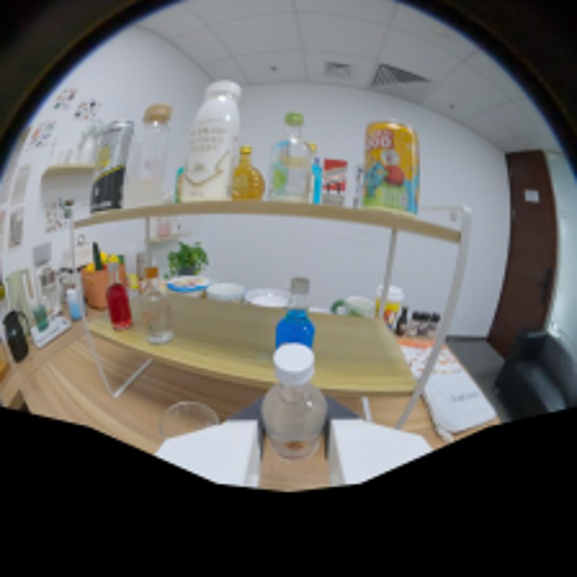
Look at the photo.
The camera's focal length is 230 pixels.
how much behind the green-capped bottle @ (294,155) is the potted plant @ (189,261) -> ~121.7 cm
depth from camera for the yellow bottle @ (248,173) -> ~27.8 cm
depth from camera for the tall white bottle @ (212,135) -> ~16.4 cm
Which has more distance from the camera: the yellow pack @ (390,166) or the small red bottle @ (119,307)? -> the small red bottle
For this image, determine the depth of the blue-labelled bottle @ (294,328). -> ~21.5 cm
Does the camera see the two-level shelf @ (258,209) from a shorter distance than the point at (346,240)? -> yes
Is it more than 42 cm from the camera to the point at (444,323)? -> no
